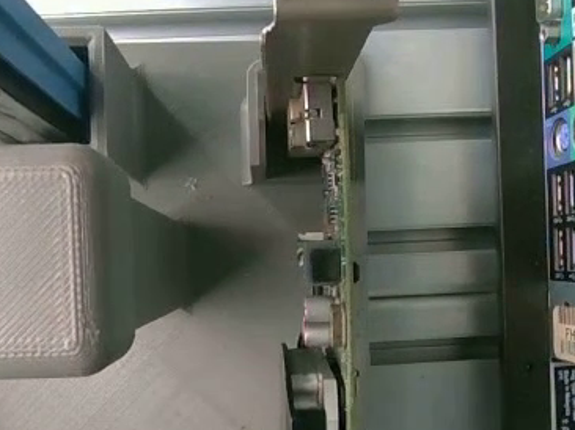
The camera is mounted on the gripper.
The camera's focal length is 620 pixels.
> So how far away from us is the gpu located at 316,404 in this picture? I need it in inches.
Approx. 5.4 inches
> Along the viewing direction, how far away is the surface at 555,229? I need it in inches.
Approx. 7.8 inches
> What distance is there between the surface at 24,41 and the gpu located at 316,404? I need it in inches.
Approx. 4.0 inches
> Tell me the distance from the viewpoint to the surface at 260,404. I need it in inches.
Approx. 8.3 inches
